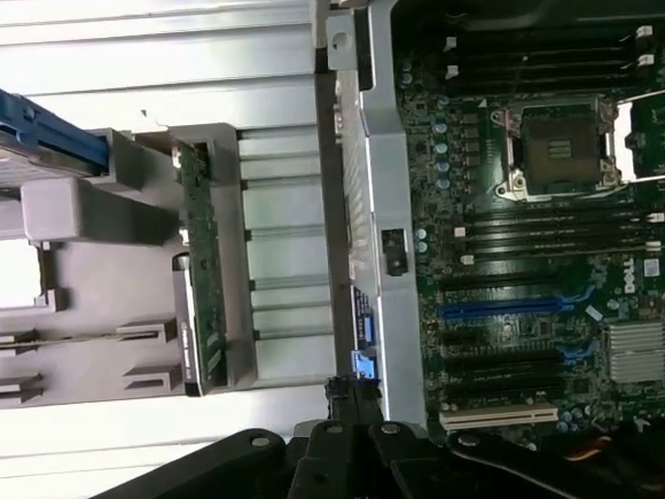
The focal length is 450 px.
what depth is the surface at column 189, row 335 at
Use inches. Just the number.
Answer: 11
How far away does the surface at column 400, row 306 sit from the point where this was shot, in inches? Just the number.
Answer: 8
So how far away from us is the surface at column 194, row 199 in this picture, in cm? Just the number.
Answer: 28
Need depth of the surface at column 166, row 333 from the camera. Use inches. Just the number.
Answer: 13
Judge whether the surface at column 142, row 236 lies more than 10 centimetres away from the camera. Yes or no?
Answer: yes
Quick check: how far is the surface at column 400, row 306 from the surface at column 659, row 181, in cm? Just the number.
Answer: 28
